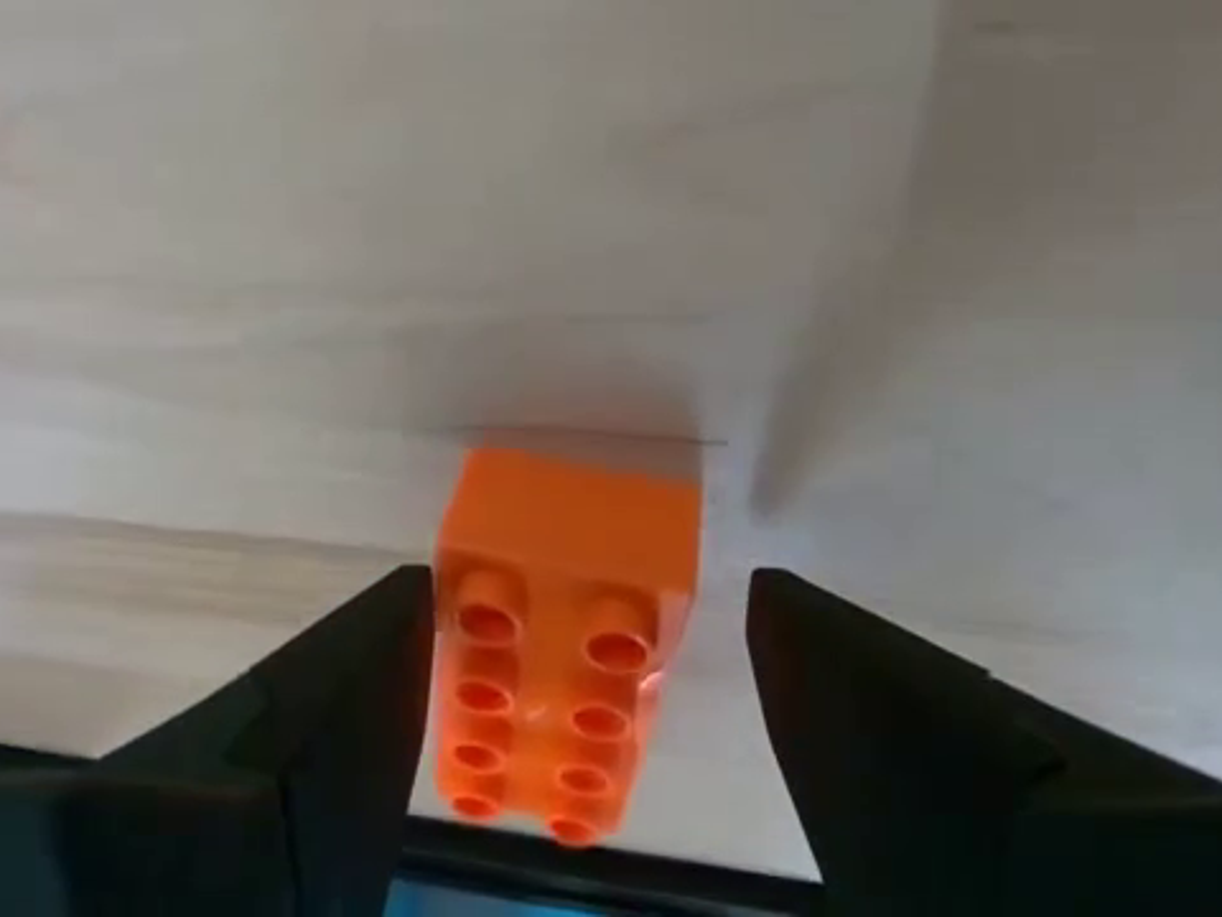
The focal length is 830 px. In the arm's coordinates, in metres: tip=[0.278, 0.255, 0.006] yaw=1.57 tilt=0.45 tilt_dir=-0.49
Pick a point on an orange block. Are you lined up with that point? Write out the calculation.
Orange block: pixel (561, 645)
Going straight down, the gripper lands at: (601, 591)
Offset right in the picture ≈ -0.004 m
Offset up in the picture ≈ 0.001 m
Picture right, in the arm's axes = (cos(yaw), sin(yaw)) = (cos(1.57), sin(1.57)) = (0.001, 1.000)
Picture up, in the arm's axes = (-sin(yaw), cos(yaw)) = (-1.000, 0.001)
Move = offset right * picture right + offset up * picture up = -0.004 * (0.001, 1.000) + 0.001 * (-1.000, 0.001) = (-0.001, -0.004) m
Goal = tip + move = (0.278, 0.255) + (-0.001, -0.004) = (0.277, 0.251) m
Length of the move = sqrt((-0.001)^2 + (-0.004)^2) = 0.004 m
Lined up (within 0.02 m)? 0.004 < 0.02, so yes
